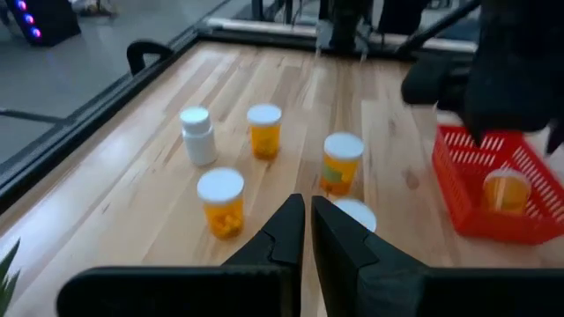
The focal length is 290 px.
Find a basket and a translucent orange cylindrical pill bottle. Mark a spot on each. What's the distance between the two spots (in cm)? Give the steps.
Basket: pixel (464, 162), depth ≈ 39.5 cm
Translucent orange cylindrical pill bottle: pixel (265, 114), depth ≈ 37.2 cm
Difference across the image ≈ 28.3 cm
Depth difference = 39.5 - 37.2 = 2.3 cm
Total distance = √(difference across the image² + depth difference²) = √(28.3² + 2.3²) = 28.4 cm
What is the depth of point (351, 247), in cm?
6.6
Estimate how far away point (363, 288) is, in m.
0.053
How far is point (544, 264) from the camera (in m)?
0.294
